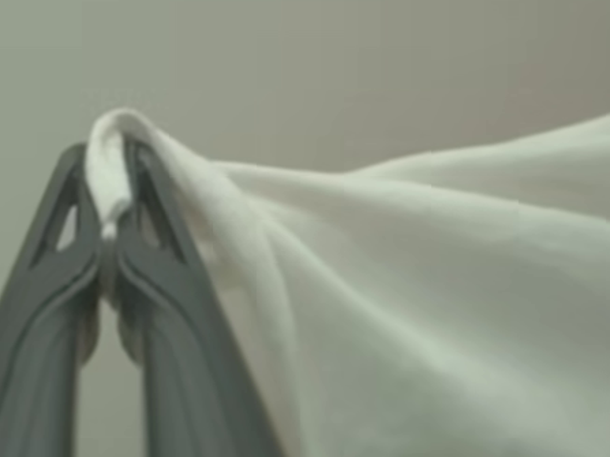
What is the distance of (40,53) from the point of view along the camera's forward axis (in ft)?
0.84

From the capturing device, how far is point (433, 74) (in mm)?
374

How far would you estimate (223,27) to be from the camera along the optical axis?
313 mm

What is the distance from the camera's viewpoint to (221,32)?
31.4cm

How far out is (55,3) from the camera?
0.26 metres

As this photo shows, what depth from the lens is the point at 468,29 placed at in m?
0.38

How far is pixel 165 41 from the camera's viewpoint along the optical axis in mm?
289

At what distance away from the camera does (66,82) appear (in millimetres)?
252

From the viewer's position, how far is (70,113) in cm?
25.0
